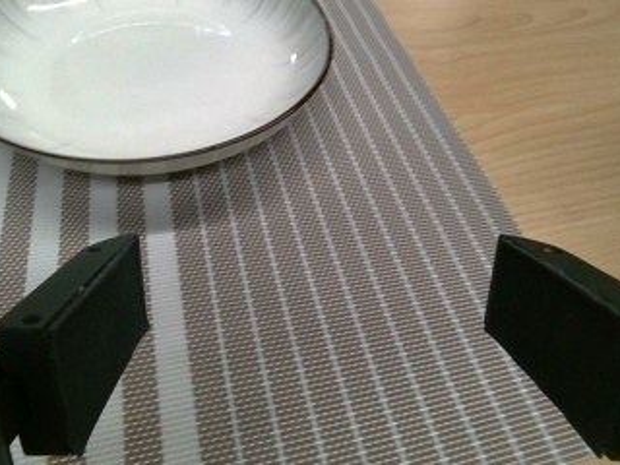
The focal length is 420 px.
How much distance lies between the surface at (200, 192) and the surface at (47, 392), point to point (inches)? 5.2 inches
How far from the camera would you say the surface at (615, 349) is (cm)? About 6.4 centimeters from the camera.
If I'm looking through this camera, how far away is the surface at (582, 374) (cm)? The depth is 7.0 centimeters.
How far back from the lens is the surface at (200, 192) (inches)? Depth: 7.2 inches.
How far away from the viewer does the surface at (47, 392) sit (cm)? About 5.9 centimeters from the camera.
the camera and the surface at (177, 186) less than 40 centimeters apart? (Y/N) Y
